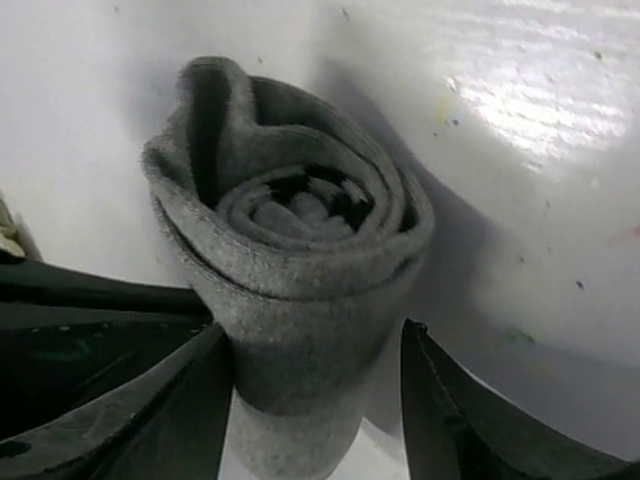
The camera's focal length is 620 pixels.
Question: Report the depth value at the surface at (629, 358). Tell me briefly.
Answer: Close to 4.5 in.

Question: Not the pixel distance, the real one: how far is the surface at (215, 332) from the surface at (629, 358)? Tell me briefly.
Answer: Straight line: 3.4 in.

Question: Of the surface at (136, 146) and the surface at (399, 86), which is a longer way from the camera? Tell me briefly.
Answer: The surface at (136, 146) is more distant.

